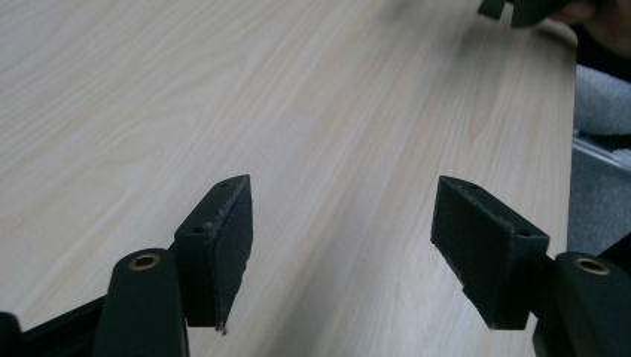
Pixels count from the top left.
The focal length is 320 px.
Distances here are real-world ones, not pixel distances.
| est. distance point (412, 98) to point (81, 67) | 0.24 metres |
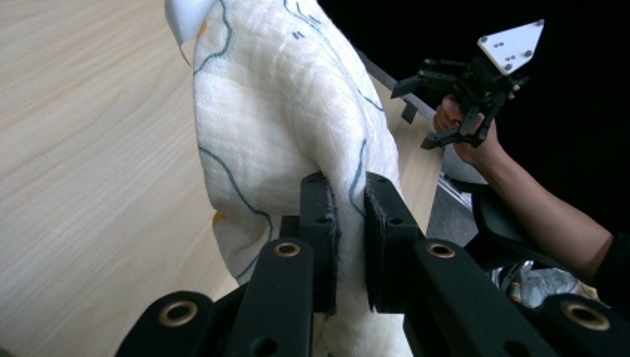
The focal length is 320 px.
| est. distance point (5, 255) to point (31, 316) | 0.05 metres |
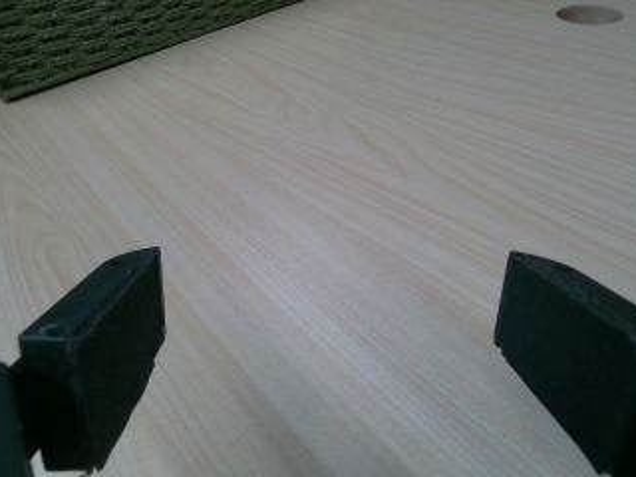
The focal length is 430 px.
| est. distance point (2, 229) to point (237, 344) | 0.16 metres |
